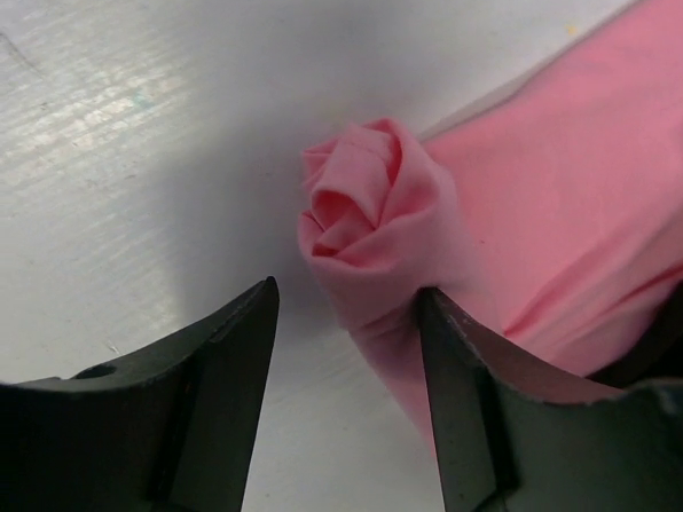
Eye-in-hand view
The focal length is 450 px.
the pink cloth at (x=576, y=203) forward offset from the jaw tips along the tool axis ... 5 centimetres
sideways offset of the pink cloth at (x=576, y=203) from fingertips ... 9 centimetres right
